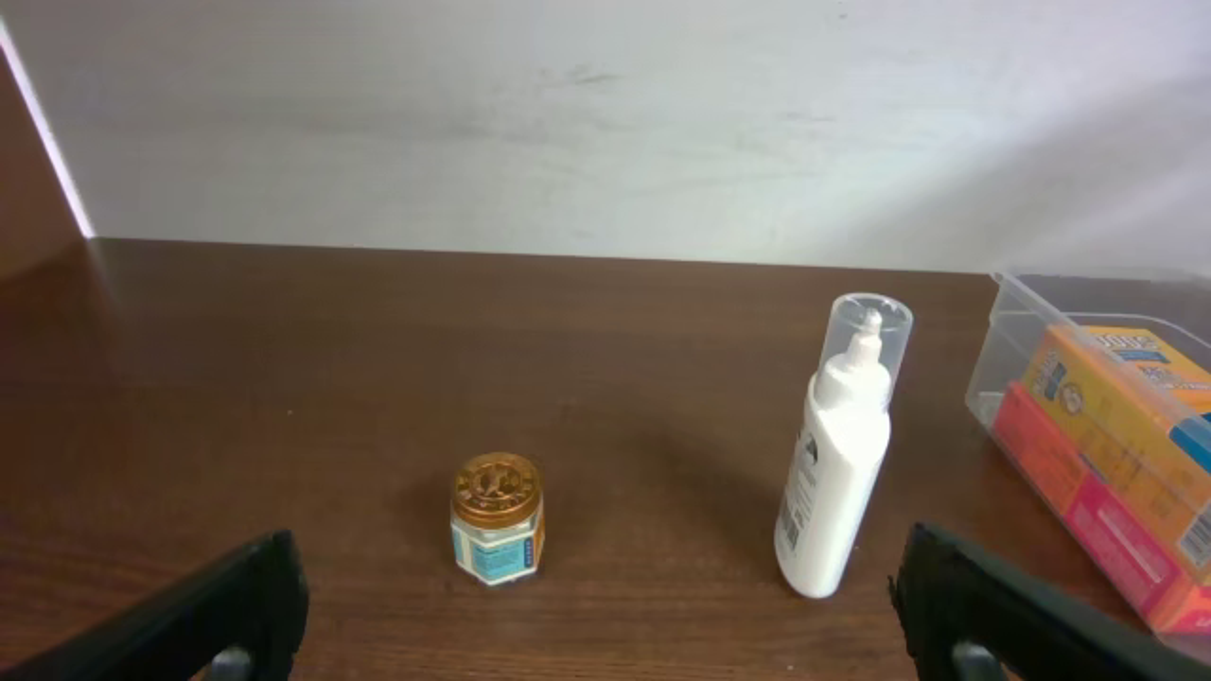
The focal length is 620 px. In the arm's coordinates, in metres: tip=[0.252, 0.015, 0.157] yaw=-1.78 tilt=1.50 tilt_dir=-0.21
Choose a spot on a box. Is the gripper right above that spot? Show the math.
Box: at (1090, 381)
Spot straight below the gripper: below the picture
Offset right in the picture ≈ 0.253 m
Offset up in the picture ≈ 0.196 m
Picture right, in the arm's axes = (cos(yaw), sin(yaw)) = (cos(-1.78), sin(-1.78)) = (-0.208, -0.978)
Picture up, in the arm's axes = (-sin(yaw), cos(yaw)) = (0.978, -0.208)
Move = offset right × picture right + offset up × picture up = 0.253 × (-0.208, -0.978) + 0.196 × (0.978, -0.208) = (0.139, -0.288) m
New position = tip + move = (0.252, 0.015) + (0.139, -0.288) = (0.391, -0.273) m
Distance to move = √(0.139² + (-0.288)²) = 0.320 m
Lined up (within 0.02 m)? 0.320 ≥ 0.02, so no
